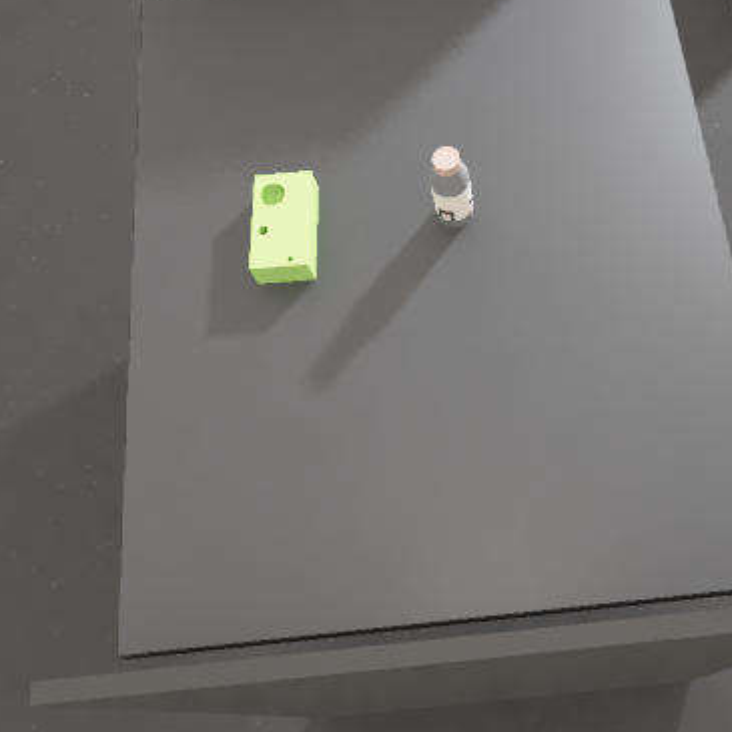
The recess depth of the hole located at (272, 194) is 0.7 inches.
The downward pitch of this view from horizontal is 65°.
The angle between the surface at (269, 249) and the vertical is 90°.
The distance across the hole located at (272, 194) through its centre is 1.2 inches.
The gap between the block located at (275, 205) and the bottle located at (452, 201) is 5.8 inches.
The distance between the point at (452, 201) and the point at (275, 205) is 8.5 inches.
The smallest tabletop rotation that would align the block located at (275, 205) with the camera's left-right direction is 90°.
